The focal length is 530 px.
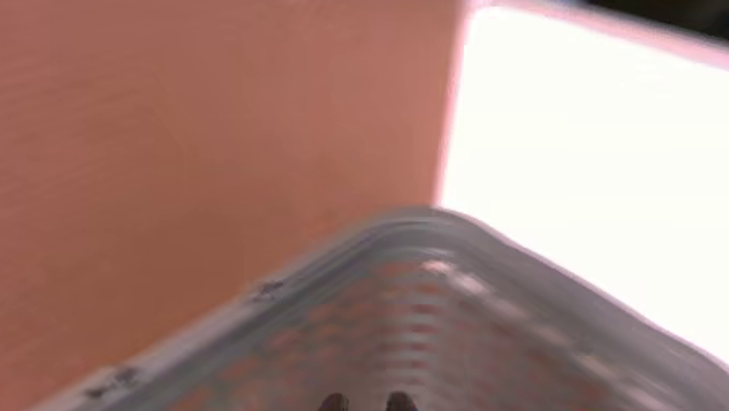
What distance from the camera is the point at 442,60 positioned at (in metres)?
0.561

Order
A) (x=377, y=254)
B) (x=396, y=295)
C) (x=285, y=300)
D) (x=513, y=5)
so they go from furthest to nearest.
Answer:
(x=513, y=5) → (x=396, y=295) → (x=377, y=254) → (x=285, y=300)

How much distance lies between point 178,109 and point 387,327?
24.3 cm

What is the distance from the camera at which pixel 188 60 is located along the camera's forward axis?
14.34 inches

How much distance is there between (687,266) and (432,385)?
0.272 metres

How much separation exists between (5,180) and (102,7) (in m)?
0.118

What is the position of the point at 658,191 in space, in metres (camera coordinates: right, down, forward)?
(0.279, -0.013, 0.497)

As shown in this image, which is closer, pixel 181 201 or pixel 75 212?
pixel 75 212

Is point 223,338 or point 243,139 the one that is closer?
point 223,338

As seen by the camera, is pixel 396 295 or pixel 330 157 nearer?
pixel 396 295

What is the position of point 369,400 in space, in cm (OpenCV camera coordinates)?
(0.5, 18.6, 49.2)

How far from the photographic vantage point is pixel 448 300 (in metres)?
0.427

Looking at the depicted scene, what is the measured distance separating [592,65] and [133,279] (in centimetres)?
44.7

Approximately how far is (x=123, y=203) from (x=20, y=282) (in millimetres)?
83

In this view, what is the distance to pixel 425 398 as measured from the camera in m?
0.496

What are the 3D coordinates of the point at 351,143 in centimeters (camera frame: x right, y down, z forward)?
(-1.3, -6.0, 51.6)

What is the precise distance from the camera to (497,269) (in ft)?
1.261

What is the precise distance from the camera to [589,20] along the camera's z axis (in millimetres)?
489

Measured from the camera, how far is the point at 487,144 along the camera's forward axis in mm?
616

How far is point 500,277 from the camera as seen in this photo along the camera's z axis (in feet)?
1.264

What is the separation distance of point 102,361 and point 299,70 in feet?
0.935

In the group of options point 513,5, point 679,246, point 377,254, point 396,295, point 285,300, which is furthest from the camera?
point 513,5

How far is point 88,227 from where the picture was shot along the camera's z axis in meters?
0.362
